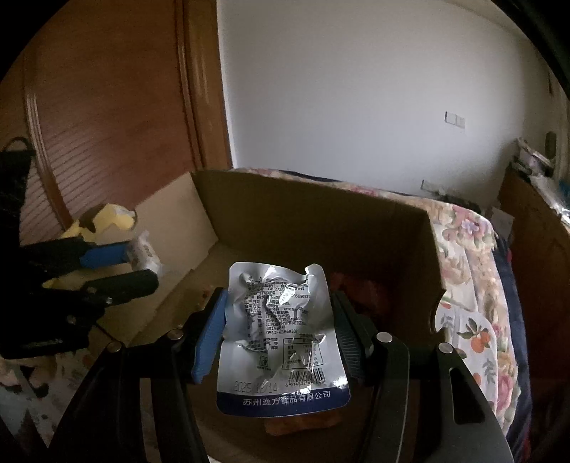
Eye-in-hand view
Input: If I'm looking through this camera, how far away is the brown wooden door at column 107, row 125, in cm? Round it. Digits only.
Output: 52
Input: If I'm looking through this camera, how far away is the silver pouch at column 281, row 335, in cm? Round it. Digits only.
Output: 10
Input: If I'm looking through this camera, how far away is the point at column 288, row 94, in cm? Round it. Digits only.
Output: 153
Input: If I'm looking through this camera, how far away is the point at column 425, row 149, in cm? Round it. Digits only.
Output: 133
